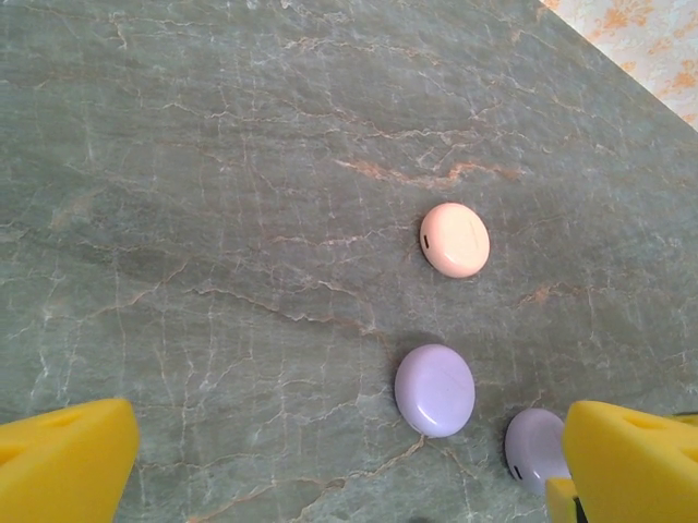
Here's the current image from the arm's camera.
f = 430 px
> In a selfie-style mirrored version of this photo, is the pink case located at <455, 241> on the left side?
yes
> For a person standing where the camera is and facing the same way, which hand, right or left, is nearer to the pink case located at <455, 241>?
right
